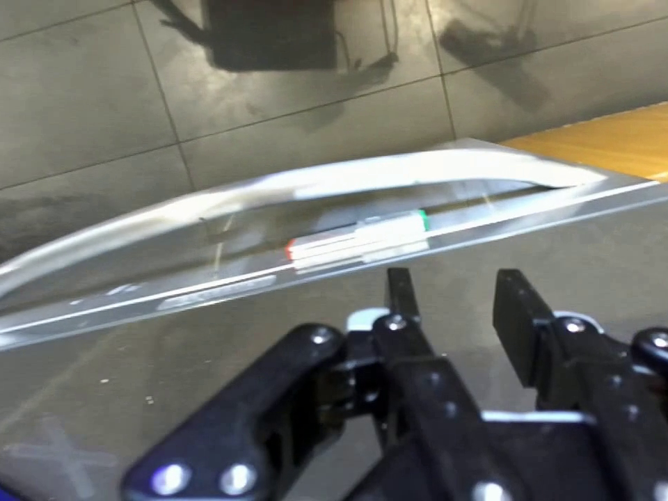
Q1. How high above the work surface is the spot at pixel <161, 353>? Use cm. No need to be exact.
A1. 0 cm

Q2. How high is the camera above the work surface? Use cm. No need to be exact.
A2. 30 cm

